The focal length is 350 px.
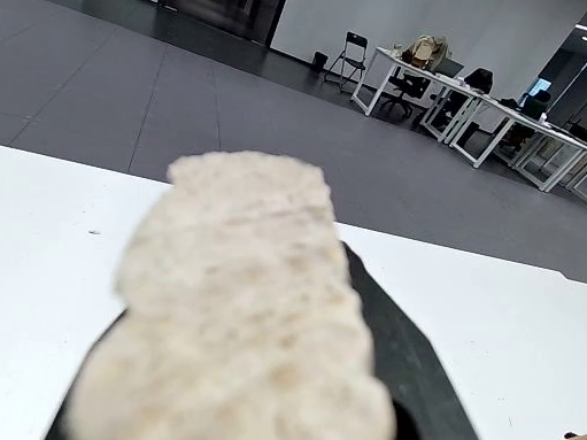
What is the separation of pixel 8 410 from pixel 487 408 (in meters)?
0.406

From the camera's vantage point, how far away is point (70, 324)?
0.253m

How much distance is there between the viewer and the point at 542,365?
44.7cm

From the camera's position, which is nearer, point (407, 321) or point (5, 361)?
point (407, 321)

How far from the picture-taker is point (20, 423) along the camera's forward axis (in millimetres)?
196

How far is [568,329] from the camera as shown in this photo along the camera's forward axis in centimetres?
54.7

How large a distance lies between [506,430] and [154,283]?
0.411 m

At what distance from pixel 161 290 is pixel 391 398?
0.043 m

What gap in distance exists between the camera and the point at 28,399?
20.6cm

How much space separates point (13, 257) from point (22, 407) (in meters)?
0.128

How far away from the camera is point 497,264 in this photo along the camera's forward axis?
0.628 m

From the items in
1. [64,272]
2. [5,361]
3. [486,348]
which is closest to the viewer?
[5,361]

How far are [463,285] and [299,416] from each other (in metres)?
0.544

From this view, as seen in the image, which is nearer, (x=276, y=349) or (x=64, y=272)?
(x=276, y=349)

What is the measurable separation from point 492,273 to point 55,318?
0.610m

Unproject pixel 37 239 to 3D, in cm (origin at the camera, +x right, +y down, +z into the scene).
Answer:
(-22.4, 1.7, 29.7)

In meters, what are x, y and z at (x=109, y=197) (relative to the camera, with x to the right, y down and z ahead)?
(-0.200, -0.025, 0.372)

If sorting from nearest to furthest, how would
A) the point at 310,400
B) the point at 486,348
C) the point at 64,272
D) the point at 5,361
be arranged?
the point at 310,400 → the point at 5,361 → the point at 64,272 → the point at 486,348

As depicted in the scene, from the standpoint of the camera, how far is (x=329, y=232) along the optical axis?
0.074 meters

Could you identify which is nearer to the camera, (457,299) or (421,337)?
(421,337)

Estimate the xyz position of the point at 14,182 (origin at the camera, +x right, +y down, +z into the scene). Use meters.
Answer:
(-0.276, -0.037, 0.336)

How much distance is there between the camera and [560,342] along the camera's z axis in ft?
1.662

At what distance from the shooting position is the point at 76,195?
1.163 ft
